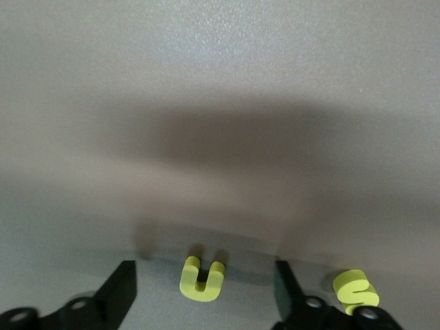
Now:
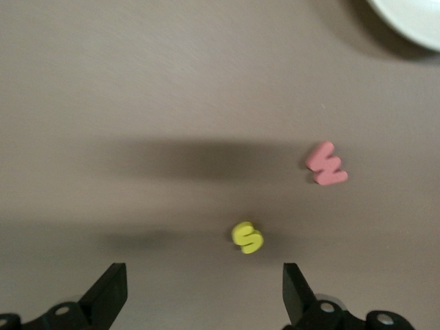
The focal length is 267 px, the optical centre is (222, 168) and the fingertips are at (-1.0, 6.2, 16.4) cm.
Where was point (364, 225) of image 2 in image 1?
out of view
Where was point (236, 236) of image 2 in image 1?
[342, 289]
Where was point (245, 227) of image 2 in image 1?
[359, 281]
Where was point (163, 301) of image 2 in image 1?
out of view
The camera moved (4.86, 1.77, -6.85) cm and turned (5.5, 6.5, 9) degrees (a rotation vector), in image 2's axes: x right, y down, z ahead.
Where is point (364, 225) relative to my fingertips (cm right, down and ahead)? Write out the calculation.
In image 1: out of view, so can't triangulate
Estimated depth ≈ 23.2 cm
Right of the camera ≈ 12.4 cm
Down from the camera ≈ 5.1 cm
From the fingertips = (right, down, depth) - fingertips = (12.4, 5.1, 23.2) - (-1.0, 6.2, 16.4) = (13.4, -1.1, 6.8) cm
Between the fingers? no
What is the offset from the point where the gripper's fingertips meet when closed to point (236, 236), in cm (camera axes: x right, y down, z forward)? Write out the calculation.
In image 1: (342, 289)
Lens distortion: small
Corrected for the turn = (342, 289) rotated by (-5.5, -6.5, -9) degrees = (331, 296)
Parallax in x = 331 - 236 = 95 px
Pixels from centre = 331 - 222 = 109 px
Depth = (focal length · move right - pixels from centre · move ahead) / parallax = (267 · 4.86 - 109 · (-6.85)) / 95 = (1297.62 - (-746.65)) / 95 = 2044.27 / 95 = 21.5 cm
Right of the camera = (x - centre x) · depth / focal length = (236 - 222) · 21.5 / 267 = 1.1 cm
Down from the camera = (y - centre y) · depth / focal length = (236 - 168) · 21.5 / 267 = 5.5 cm
From the fingertips = (right, down, depth) - fingertips = (1.1, 5.5, 21.5) - (-1.0, 6.2, 16.4) = (2.1, -0.7, 5.1) cm
Between the fingers? no
